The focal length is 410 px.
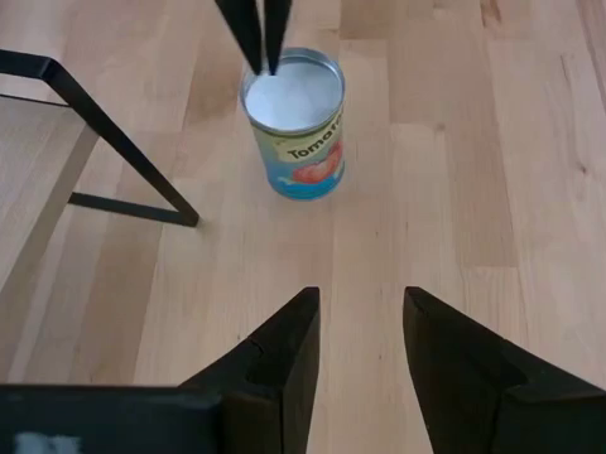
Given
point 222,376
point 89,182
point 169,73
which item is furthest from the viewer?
point 169,73

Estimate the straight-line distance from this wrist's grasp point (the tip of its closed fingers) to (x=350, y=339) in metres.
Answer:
0.20

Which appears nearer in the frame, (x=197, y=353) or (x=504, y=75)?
(x=197, y=353)

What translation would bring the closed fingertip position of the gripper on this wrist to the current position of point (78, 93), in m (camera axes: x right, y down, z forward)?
(-0.117, -0.081, 0.082)

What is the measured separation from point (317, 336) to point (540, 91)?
373 mm

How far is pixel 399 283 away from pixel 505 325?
8.1 centimetres

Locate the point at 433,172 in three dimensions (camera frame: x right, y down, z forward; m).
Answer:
(0.110, -0.046, 0.339)

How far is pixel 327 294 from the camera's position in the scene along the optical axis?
1.011ft

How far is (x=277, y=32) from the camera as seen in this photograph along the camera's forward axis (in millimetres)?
197

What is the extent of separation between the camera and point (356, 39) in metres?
0.40

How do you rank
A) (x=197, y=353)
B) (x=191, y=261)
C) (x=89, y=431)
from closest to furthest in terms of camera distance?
(x=89, y=431) < (x=197, y=353) < (x=191, y=261)

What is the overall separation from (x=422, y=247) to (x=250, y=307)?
0.14 metres

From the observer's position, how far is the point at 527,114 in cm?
35.2

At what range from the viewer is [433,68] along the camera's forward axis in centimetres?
38.1

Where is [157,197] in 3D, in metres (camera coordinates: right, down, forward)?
(-0.124, -0.025, 0.355)

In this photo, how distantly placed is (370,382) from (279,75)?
21.5cm

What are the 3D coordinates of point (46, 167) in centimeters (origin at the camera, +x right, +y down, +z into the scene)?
(-11.9, -2.8, 19.5)

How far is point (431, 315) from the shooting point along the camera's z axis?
85 millimetres

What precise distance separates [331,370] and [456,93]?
266 millimetres

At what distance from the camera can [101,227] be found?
348 millimetres

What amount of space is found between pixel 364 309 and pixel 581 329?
155 mm

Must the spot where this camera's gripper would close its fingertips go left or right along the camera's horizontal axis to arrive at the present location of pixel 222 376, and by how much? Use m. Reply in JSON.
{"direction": "left", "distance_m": 0.027}

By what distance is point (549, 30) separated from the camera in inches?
15.20

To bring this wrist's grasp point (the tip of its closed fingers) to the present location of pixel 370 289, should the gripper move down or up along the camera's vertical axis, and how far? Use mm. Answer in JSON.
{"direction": "down", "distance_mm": 27}

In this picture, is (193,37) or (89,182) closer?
(89,182)

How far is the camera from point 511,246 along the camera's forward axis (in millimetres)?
308

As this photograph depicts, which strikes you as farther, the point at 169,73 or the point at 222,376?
the point at 169,73
